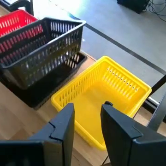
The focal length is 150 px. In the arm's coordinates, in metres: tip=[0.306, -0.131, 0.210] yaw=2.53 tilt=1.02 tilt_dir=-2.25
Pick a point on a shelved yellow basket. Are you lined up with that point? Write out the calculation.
Shelved yellow basket: at (104, 99)
Spot straight below the gripper: (68, 164)
Error right in the image ≈ 0.072 m
Error up in the image ≈ 0.122 m
Image right, in the arm's axes = (cos(yaw), sin(yaw)) = (cos(2.53), sin(2.53)) = (-0.819, 0.574)
Image up, in the arm's axes = (-sin(yaw), cos(yaw)) = (-0.574, -0.819)
Move = error right * image right + error up * image up = 0.072 * (-0.819, 0.574) + 0.122 * (-0.574, -0.819) = (-0.129, -0.059) m
New position = tip + move = (0.306, -0.131) + (-0.129, -0.059) = (0.177, -0.190) m
Length of the move = sqrt((-0.129)^2 + (-0.059)^2) = 0.142 m
Lined up (within 0.02 m)? 0.142 >= 0.02, so no
